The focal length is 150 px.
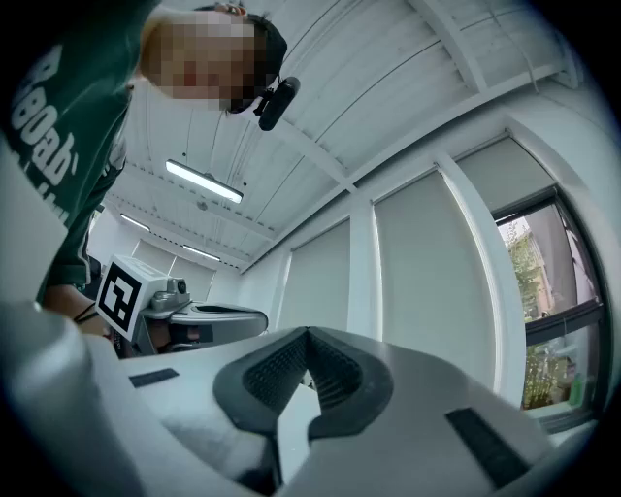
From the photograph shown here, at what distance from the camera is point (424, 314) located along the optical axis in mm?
776

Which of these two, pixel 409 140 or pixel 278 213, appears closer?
pixel 409 140

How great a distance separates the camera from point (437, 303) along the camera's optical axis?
73.6cm

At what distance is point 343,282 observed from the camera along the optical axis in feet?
4.79

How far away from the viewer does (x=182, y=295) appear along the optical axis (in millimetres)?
144

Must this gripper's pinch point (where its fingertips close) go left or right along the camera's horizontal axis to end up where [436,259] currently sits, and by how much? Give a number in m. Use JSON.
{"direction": "right", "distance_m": 0.870}

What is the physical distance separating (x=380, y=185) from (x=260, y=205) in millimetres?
1766

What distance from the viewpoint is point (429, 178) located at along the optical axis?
1.04 metres

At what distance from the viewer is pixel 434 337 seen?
665 millimetres

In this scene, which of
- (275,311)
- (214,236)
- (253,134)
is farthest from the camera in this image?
(214,236)

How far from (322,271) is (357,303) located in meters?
0.77

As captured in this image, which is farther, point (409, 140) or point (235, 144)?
point (235, 144)

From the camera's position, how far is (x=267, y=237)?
272.6cm

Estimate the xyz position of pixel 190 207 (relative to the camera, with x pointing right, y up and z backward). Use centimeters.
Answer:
(-237.4, 87.7, -236.3)

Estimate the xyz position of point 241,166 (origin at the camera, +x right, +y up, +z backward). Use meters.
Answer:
(-0.899, 1.096, -1.634)

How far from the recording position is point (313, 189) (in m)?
1.88

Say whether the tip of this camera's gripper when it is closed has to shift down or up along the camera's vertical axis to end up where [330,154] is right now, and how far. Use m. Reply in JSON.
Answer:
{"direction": "up", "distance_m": 1.097}

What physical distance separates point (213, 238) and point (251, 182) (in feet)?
7.44

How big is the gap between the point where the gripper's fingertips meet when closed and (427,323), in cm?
105.7

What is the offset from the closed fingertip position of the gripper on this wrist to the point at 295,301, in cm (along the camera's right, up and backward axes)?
(-21.3, -64.7, -189.5)

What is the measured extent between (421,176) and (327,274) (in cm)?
142.3

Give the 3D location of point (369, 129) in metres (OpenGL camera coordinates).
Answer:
(0.551, 1.159, -1.107)

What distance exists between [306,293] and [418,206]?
5.231ft

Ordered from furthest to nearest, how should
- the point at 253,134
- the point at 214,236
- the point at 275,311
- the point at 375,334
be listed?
the point at 214,236
the point at 275,311
the point at 253,134
the point at 375,334

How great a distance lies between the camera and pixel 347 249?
1.60 meters

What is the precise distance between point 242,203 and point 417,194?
2.40 meters
